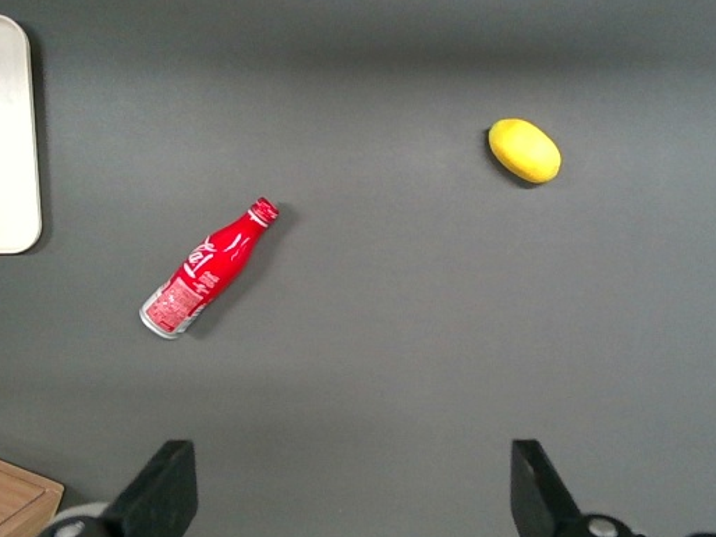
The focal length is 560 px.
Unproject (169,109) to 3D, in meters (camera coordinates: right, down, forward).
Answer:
(-0.197, -0.167, 0.587)

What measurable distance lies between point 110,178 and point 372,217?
0.280 m

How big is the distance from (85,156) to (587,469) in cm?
64.9

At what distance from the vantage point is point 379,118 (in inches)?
22.85

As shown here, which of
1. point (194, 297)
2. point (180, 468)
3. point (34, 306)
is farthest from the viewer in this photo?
point (34, 306)

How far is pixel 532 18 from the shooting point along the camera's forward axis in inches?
22.11

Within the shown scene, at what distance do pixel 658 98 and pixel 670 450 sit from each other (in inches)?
15.35

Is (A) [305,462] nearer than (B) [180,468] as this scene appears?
No

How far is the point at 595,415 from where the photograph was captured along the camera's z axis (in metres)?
0.612

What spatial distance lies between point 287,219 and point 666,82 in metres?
0.422

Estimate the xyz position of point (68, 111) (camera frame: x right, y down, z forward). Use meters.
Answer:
(-0.301, -0.164, 0.594)

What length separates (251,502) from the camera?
640 mm

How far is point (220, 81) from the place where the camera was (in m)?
0.581

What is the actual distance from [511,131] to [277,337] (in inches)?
12.90

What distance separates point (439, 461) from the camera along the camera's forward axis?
62.4cm

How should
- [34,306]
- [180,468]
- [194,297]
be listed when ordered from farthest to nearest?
[34,306]
[194,297]
[180,468]

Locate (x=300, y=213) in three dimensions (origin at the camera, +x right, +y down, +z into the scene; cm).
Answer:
(-6.1, -5.9, 59.3)

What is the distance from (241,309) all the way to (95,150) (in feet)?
0.742

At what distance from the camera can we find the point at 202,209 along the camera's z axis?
59.7 centimetres

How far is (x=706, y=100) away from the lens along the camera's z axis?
0.564m

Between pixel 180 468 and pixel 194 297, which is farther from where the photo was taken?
pixel 194 297

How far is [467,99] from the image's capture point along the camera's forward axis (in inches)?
22.62

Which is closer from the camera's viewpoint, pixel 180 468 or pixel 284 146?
pixel 180 468
